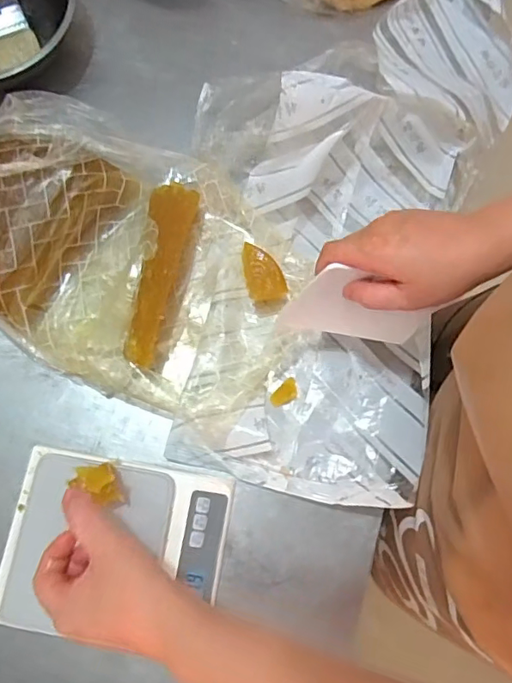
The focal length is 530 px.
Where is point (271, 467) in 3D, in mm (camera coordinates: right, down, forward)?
(14, 117, 510)

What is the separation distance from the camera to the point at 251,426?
0.510m

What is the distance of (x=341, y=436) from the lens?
521mm

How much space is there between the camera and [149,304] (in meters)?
0.492

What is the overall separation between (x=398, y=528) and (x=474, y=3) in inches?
23.72

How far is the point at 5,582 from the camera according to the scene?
0.461 metres

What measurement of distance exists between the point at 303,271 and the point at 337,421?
6.11 inches

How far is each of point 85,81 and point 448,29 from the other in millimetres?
438

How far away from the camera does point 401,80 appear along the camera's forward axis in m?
0.535

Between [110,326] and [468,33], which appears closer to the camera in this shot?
[110,326]

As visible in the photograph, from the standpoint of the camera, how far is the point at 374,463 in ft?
1.672

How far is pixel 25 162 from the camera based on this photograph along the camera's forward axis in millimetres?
481

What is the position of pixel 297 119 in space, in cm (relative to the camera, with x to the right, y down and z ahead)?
(3.9, -21.1, 49.8)

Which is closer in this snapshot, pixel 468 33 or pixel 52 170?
pixel 52 170

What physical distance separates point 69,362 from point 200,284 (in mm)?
152

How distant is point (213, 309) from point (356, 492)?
221mm

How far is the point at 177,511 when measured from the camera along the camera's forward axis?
48.2 cm

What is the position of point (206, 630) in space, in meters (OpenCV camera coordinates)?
(-0.031, 0.179, 0.343)

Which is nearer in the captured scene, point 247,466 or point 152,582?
point 152,582

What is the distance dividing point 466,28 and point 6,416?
68.0 cm

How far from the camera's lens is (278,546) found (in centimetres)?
50.8

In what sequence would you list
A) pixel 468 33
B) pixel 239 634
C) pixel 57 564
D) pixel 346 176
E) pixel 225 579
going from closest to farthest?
pixel 239 634, pixel 57 564, pixel 225 579, pixel 346 176, pixel 468 33

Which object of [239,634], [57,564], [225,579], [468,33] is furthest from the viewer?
[468,33]
